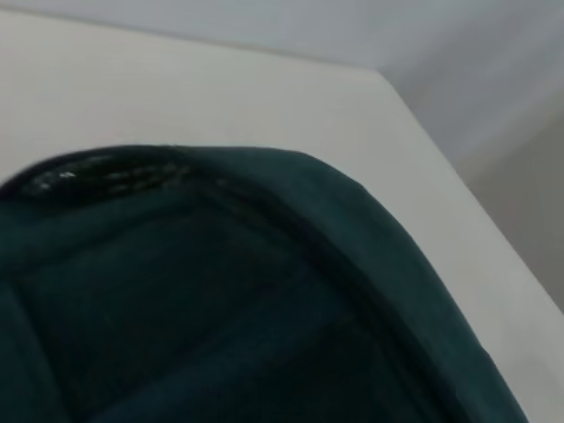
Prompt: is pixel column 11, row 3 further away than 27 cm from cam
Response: Yes.

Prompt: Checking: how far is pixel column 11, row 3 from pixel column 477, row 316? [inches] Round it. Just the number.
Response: 17

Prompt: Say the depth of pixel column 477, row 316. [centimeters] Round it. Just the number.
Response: 70

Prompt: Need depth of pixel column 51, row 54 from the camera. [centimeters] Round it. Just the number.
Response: 50

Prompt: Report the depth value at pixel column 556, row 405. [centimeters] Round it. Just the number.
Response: 70

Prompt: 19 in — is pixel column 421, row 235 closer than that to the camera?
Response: No.

